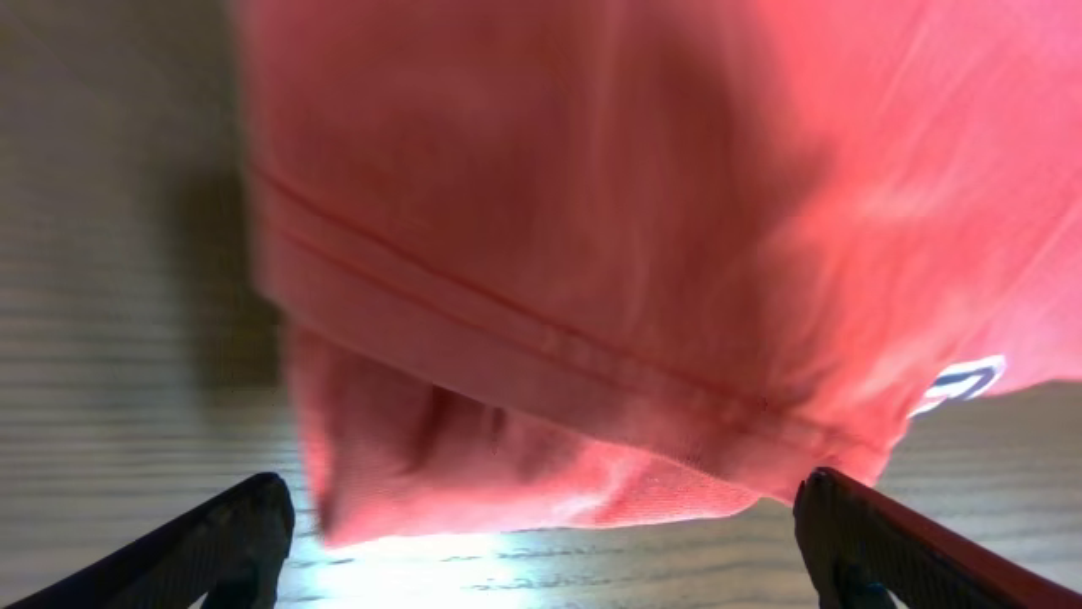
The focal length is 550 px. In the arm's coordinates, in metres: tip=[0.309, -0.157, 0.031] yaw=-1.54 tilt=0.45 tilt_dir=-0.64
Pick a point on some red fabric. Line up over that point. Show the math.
Red fabric: pixel (655, 225)
Where the gripper would land: (501, 439)
Offset right in the picture ≈ 0.039 m
Offset up in the picture ≈ 0.049 m
Picture right, in the arm's axes = (cos(yaw), sin(yaw)) = (cos(-1.54), sin(-1.54)) = (0.031, -1.000)
Picture up, in the arm's axes = (-sin(yaw), cos(yaw)) = (1.000, 0.031)
Move = offset right * picture right + offset up * picture up = 0.039 * (0.031, -1.000) + 0.049 * (1.000, 0.031) = (0.050, -0.037) m
Goal = tip + move = (0.309, -0.157) + (0.050, -0.037) = (0.359, -0.194) m
Distance to move = sqrt(0.050^2 + (-0.037)^2) = 0.062 m
Already lined up (within 0.02 m)? 0.062 >= 0.02, so no
